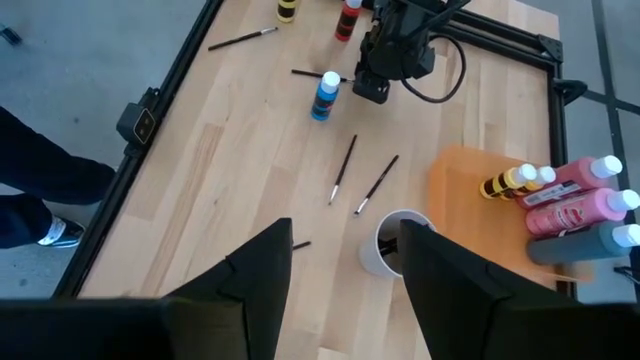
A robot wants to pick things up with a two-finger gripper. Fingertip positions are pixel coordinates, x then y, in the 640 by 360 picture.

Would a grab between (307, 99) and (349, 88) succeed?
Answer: Yes

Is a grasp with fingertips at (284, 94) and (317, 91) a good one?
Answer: No

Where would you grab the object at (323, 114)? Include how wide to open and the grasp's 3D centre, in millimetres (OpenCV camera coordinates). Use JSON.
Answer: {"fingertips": [[311, 86], [342, 97]], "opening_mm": 53, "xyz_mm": [14, -137, 519]}

